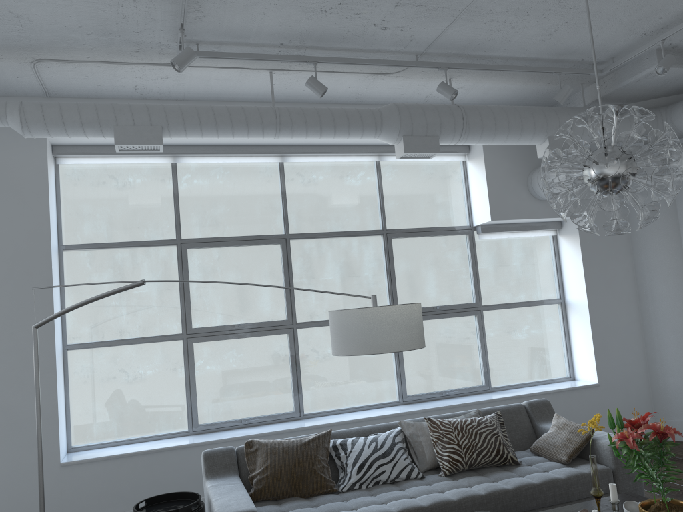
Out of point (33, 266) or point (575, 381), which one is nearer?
point (33, 266)

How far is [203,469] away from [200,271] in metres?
16.0

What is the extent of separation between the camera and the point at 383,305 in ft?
79.7

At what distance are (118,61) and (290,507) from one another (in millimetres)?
2991

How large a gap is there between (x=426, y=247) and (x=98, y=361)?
48.0 ft

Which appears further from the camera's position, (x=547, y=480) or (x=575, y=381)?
(x=575, y=381)

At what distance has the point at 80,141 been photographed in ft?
14.8

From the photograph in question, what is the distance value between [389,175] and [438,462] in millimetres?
22113

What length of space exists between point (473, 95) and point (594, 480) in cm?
340

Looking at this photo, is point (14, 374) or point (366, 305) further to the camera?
point (366, 305)

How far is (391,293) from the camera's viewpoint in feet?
17.5

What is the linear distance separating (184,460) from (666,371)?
438 centimetres

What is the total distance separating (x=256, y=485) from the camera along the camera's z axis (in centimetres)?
346

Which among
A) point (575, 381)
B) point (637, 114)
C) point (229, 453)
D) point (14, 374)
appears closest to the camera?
point (637, 114)

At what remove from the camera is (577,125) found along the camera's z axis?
2.64 m

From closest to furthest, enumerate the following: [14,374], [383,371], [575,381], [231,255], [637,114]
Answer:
[637,114], [14,374], [575,381], [231,255], [383,371]

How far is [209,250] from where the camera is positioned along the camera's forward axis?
2031 cm

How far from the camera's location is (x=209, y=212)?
20582 mm

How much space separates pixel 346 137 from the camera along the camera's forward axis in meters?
4.38

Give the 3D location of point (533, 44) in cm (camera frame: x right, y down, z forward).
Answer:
(137, -150, 420)

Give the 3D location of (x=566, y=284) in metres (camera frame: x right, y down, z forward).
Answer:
(2.22, 0.28, 5.84)

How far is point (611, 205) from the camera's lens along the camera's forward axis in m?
2.32

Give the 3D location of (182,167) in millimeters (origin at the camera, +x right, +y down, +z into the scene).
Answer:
(-5422, -3012, 20161)
